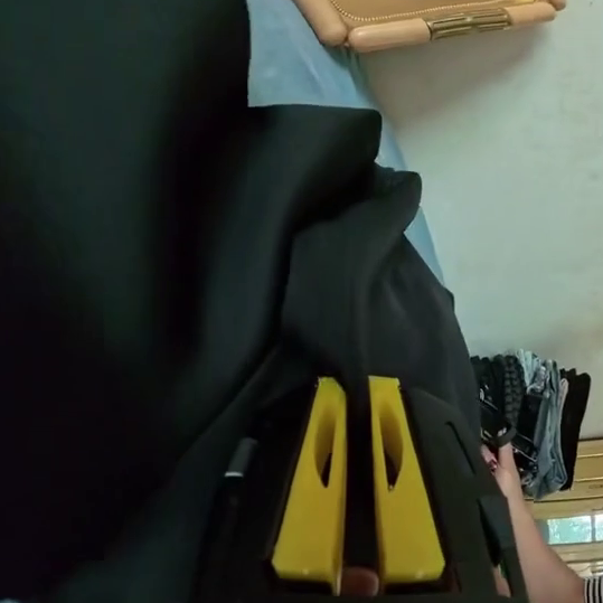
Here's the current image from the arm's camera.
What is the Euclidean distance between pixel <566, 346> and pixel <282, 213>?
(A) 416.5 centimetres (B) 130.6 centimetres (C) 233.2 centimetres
B

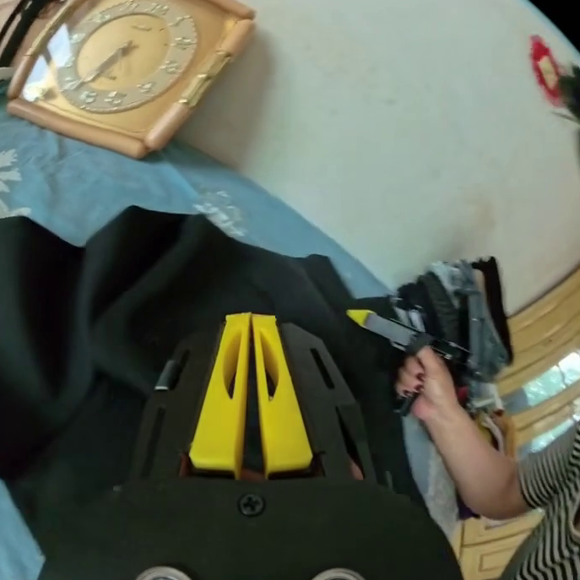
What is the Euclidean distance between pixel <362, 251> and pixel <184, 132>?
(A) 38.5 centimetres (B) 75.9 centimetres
B

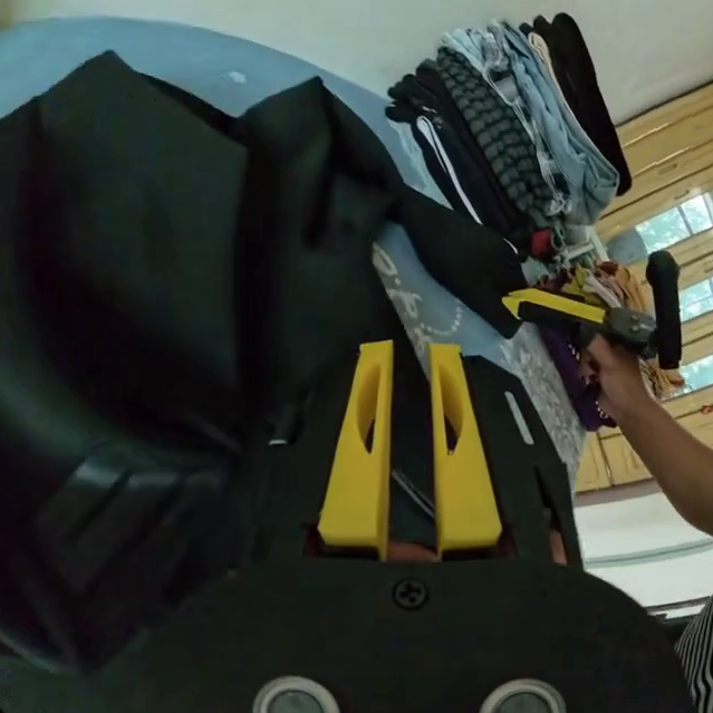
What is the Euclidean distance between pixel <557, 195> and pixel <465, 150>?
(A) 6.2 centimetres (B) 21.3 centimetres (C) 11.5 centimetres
B

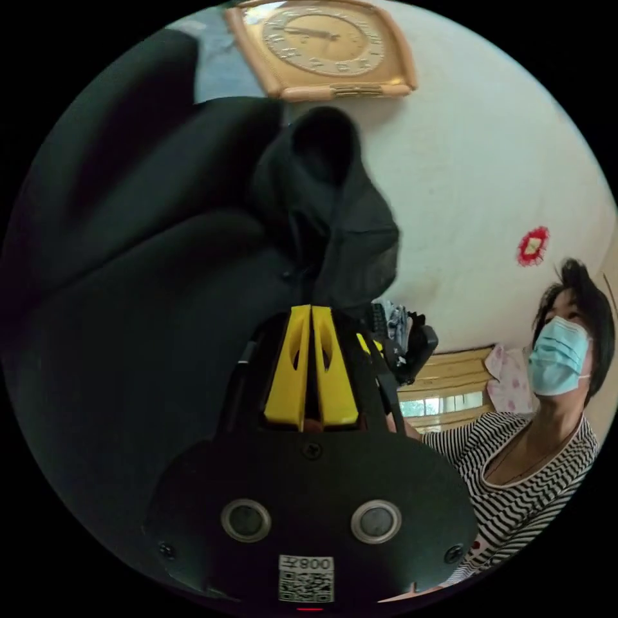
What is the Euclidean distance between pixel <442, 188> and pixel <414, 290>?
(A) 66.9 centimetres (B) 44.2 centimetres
A

